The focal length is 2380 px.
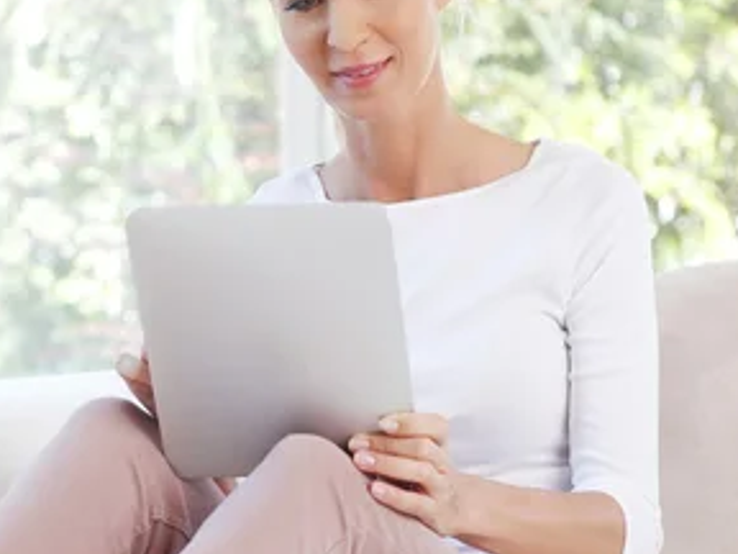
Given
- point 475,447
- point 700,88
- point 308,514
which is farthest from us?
point 700,88

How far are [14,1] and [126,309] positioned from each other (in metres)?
0.65

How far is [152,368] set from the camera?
1996 millimetres

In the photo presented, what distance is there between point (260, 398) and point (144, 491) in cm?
17

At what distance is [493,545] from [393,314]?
0.26 m

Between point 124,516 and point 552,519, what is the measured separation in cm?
38

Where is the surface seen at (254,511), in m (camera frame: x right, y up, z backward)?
(-0.09, -0.18, -1.83)

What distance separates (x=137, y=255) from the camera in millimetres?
1963

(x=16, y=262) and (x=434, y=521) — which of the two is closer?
(x=434, y=521)

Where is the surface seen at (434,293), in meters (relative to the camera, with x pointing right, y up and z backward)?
(0.06, -0.02, -2.31)

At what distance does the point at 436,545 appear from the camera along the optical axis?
1.94 meters

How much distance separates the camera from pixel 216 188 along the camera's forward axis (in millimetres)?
4571

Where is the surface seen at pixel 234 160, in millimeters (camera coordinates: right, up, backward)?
(-257, 223, -4550)

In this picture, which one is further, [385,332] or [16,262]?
[16,262]

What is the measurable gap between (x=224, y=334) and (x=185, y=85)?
268 cm

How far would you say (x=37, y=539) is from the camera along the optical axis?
6.55ft

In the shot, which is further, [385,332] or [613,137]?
[613,137]

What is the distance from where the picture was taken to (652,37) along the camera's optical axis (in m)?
4.18

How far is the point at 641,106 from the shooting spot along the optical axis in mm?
4187

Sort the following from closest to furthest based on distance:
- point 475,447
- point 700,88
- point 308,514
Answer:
point 308,514 → point 475,447 → point 700,88

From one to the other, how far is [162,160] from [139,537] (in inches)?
102

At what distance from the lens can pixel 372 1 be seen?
232 cm

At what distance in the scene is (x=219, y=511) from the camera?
1854 millimetres
